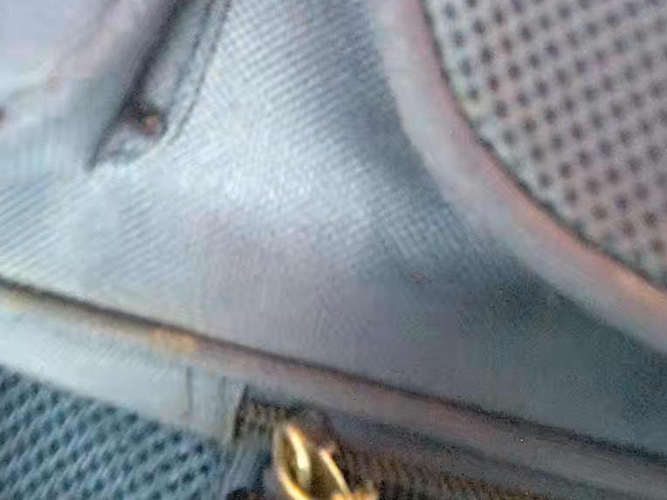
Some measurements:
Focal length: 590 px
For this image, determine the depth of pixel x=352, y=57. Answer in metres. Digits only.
0.063

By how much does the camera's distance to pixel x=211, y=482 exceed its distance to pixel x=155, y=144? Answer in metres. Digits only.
0.036

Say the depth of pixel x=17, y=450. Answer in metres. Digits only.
0.107

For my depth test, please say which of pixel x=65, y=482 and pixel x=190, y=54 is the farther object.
pixel x=65, y=482

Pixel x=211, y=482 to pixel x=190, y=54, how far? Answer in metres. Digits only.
0.070

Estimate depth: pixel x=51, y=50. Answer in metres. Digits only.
0.058

